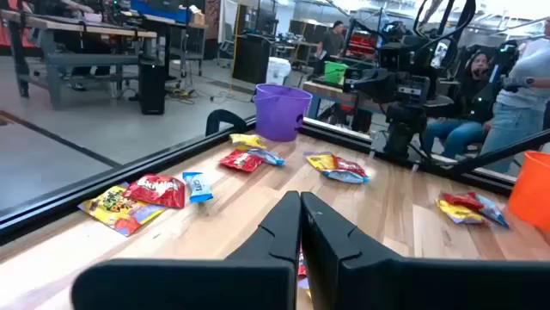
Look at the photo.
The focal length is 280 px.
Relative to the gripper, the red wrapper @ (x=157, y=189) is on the left.
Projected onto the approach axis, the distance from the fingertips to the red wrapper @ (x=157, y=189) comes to 25.8 centimeters.
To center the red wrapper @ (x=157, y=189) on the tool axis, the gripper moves 18.0 centimeters left and 12.3 centimeters down.
